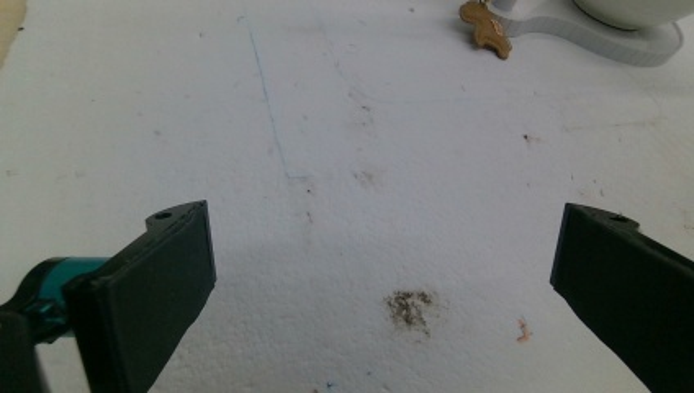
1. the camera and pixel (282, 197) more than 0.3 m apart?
no
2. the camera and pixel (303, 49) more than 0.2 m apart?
yes
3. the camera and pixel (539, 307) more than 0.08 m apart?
yes
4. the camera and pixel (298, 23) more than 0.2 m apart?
yes
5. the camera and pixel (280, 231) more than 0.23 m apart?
no
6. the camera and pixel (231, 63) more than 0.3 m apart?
no
